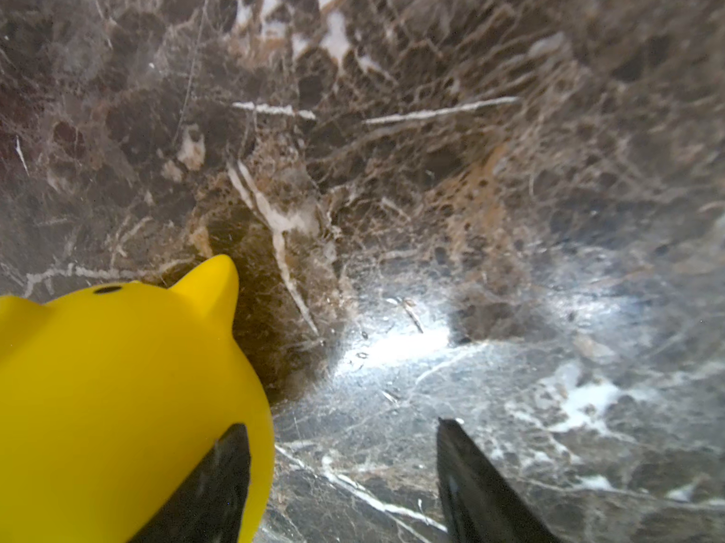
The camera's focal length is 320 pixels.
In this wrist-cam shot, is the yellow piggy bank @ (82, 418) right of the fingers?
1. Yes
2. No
2
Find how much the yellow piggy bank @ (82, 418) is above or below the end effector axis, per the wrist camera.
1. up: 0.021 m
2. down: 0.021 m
1
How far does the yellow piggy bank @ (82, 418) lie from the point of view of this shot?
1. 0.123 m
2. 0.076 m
2
